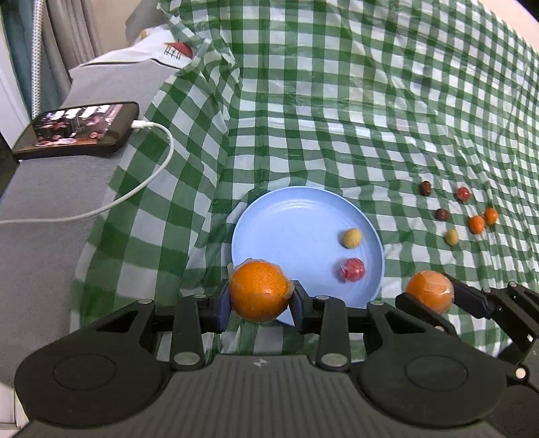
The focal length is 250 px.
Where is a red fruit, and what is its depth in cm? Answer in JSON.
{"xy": [352, 269], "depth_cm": 29.4}
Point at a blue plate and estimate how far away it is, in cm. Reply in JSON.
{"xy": [286, 219], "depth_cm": 34.7}
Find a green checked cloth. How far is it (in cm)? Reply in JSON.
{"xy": [337, 118], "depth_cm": 50.4}
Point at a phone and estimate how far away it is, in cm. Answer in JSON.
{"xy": [77, 129], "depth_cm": 19.7}
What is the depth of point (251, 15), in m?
0.393
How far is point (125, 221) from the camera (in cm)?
21.0
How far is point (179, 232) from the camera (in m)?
0.251
